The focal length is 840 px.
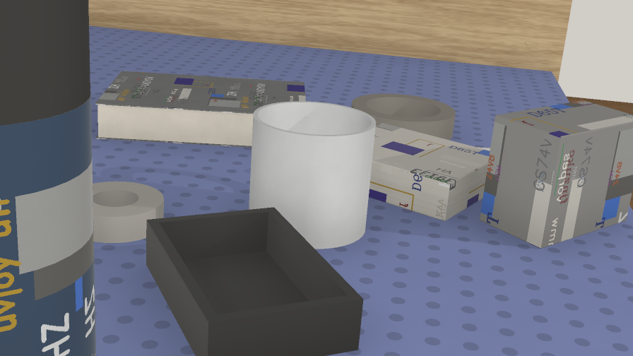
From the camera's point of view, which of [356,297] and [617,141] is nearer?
[356,297]

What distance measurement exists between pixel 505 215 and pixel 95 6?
0.83m

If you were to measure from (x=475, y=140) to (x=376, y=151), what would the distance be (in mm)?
193

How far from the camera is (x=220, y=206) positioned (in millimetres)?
632

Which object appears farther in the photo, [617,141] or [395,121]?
[395,121]

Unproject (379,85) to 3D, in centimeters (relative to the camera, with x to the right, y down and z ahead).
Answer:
(7.8, -11.4, 103.3)

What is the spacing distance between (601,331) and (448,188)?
0.17 meters

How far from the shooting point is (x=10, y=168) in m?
0.29

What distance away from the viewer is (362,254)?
57.0cm

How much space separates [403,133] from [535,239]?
17.7 cm

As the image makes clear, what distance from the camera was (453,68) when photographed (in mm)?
1158

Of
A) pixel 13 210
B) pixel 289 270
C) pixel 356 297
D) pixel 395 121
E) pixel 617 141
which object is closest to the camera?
pixel 13 210

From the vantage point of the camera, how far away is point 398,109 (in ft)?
2.92

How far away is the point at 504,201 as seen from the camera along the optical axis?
0.62 m

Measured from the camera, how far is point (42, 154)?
0.29 m

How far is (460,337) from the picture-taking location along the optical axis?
1.559ft

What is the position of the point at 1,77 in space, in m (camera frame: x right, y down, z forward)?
(-0.103, -0.033, 0.274)
